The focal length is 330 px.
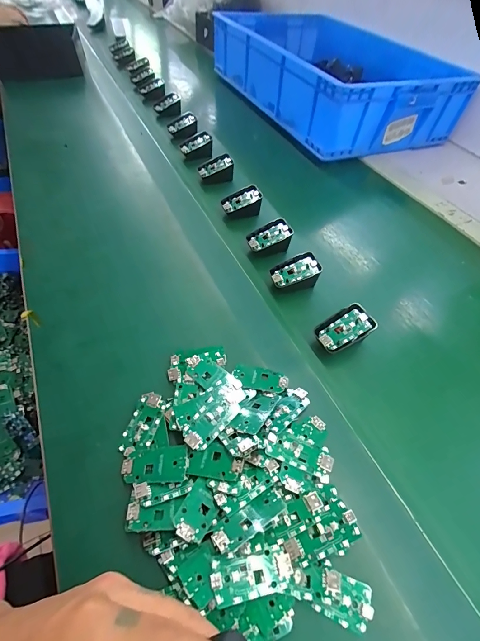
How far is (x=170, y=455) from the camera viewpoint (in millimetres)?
319

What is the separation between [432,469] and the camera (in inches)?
26.09

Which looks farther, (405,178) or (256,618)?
(405,178)

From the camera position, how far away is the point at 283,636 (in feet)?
0.825

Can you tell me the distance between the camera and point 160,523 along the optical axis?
0.287 meters

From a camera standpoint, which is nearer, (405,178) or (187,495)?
(187,495)

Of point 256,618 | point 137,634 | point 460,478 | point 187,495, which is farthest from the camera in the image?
point 460,478

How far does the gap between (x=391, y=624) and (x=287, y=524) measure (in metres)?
0.101

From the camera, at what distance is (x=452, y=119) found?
0.766 metres

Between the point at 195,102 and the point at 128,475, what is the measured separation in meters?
1.694

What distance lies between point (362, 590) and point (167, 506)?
174 mm

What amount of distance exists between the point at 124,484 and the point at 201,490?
2.99 inches

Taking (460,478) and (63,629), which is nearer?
(63,629)

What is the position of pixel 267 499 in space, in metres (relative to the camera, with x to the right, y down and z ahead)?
(0.024, 0.156, 0.291)

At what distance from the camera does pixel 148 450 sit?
330 mm

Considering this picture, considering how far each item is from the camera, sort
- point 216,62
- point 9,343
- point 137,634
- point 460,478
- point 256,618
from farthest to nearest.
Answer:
point 216,62 → point 9,343 → point 460,478 → point 256,618 → point 137,634

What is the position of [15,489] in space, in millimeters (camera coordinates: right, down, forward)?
(-439, 329, 648)

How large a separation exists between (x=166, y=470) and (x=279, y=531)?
114 millimetres

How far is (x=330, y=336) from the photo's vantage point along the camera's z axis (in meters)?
0.410

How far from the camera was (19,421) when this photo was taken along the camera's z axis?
670 millimetres

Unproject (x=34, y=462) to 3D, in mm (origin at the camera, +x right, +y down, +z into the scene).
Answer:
(-413, 286, 666)

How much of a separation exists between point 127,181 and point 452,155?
76.3 cm

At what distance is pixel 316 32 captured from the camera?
1.101m
